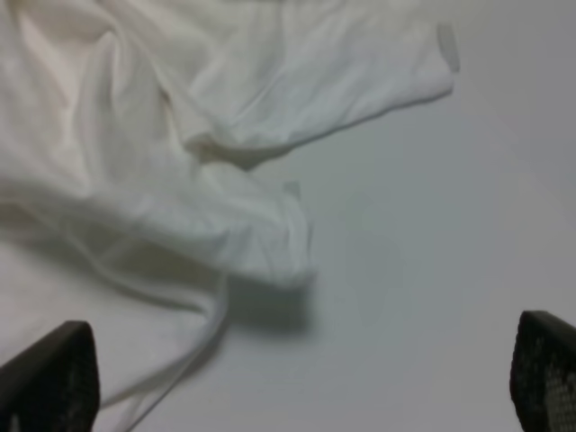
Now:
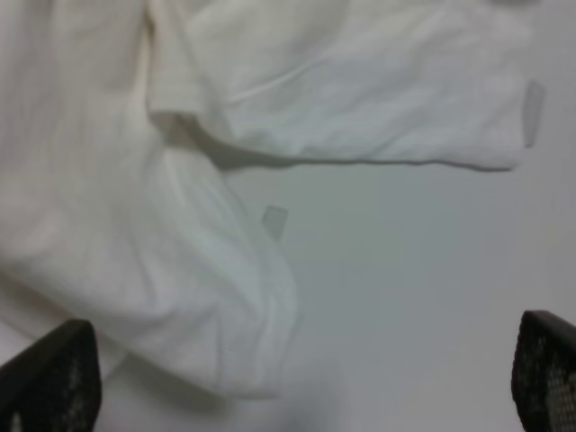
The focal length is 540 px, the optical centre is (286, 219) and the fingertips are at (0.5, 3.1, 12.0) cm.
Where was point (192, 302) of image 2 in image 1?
[236, 224]
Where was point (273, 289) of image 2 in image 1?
[289, 213]
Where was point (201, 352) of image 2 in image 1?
[254, 256]
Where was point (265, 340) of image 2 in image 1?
[292, 239]
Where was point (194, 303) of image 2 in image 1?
[237, 225]
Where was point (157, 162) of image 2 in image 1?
[198, 172]
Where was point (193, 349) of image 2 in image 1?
[248, 255]
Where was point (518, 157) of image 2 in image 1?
[451, 80]
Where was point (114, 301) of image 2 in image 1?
[189, 231]
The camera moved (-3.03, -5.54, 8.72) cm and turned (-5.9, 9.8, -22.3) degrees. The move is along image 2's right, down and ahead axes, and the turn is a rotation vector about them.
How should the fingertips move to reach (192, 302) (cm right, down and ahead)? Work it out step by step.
Same point in image 1: (236, 224)
Lens distortion: small
Corrected for the turn = (236, 224) rotated by (5.9, -9.8, 22.3) degrees = (155, 130)
Parallax in y = 130 − 302 = -172 px
Pixels from centre = 130 − 219 = -89 px
Depth = (focal length × move down − pixels from centre × move ahead) / parallax = (540 × (-5.54) − (-89) × 8.72) / (-172) = (-2991.6 − (-776.08)) / (-172) = -2215.52 / (-172) = 12.9 cm
Right of the camera = (x − centre x) × depth / focal length = (192 − 286) × 12.9 / 540 = -2.2 cm
Down from the camera = (y − centre y) × depth / focal length = (302 − 219) × 12.9 / 540 = 2.0 cm
From the fingertips = (right, down, depth) − fingertips = (-2.2, 2.0, 12.9) − (0.5, 3.1, 12.0) = (-2.7, -1.1, 0.9) cm
Between the fingers? maybe
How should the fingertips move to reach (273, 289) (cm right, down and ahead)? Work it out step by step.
Same point in image 1: (289, 213)
Lens distortion: small
Corrected for the turn = (289, 213) rotated by (5.9, -9.8, 22.3) degrees = (211, 142)
Parallax in y = 142 − 289 = -147 px
Pixels from centre = 142 − 219 = -77 px
Depth = (focal length × move down − pixels from centre × move ahead) / parallax = (540 × (-5.54) − (-77) × 8.72) / (-147) = (-2991.6 − (-671.44)) / (-147) = -2320.16 / (-147) = 15.8 cm
Right of the camera = (x − centre x) × depth / focal length = (273 − 286) × 15.8 / 540 = -0.4 cm
Down from the camera = (y − centre y) × depth / focal length = (289 − 219) × 15.8 / 540 = 2.0 cm
From the fingertips = (right, down, depth) − fingertips = (-0.4, 2.0, 15.8) − (0.5, 3.1, 12.0) = (-0.9, -1.1, 3.8) cm
Between the fingers? no
